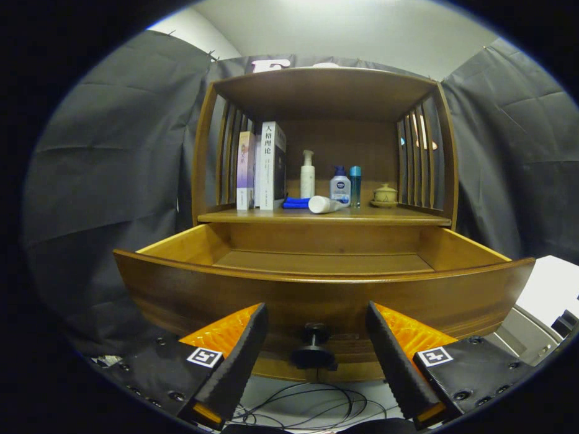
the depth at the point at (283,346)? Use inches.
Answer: 6 inches or so.
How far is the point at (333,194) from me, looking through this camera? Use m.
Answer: About 0.58 metres.
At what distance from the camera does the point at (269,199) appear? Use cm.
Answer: It's 51 centimetres away.
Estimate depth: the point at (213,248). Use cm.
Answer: That's 43 centimetres.
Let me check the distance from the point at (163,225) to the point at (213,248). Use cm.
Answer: Approximately 58 centimetres.
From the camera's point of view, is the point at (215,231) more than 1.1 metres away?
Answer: no
